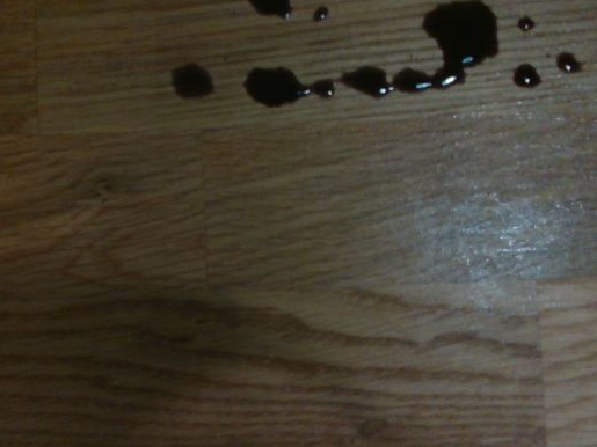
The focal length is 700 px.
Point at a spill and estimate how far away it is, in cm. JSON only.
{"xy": [461, 33], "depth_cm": 20.8}
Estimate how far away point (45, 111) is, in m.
0.21
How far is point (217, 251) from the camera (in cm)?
20.6
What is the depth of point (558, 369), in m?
0.20
